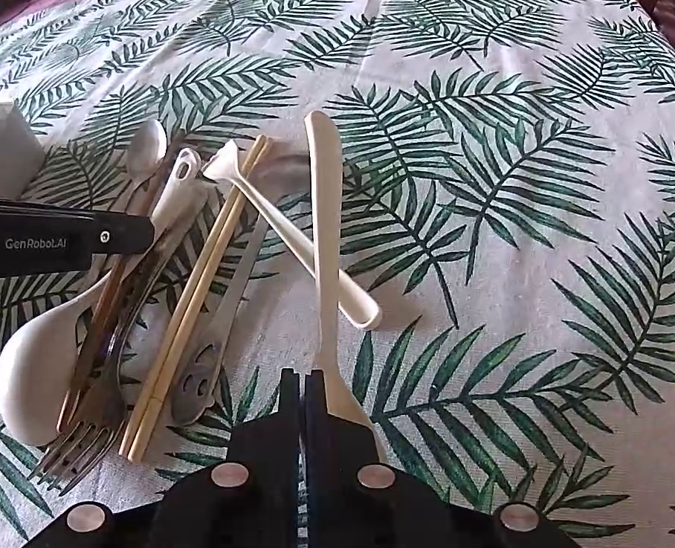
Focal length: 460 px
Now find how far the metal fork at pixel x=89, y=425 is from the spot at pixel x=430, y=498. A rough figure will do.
Approximately 0.16 m

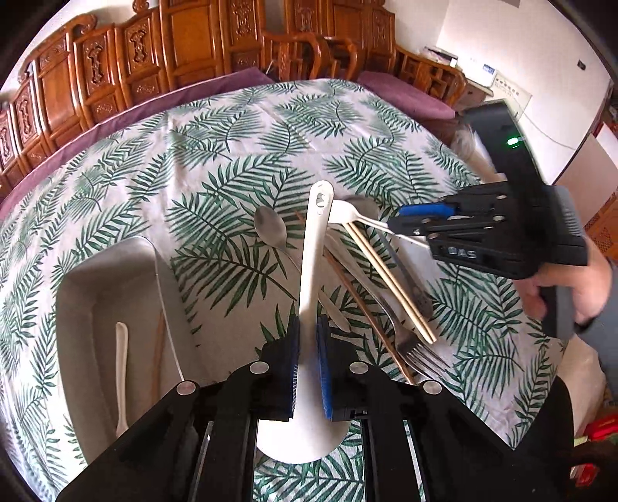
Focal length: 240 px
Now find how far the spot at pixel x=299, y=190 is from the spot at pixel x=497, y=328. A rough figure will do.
Approximately 0.29 m

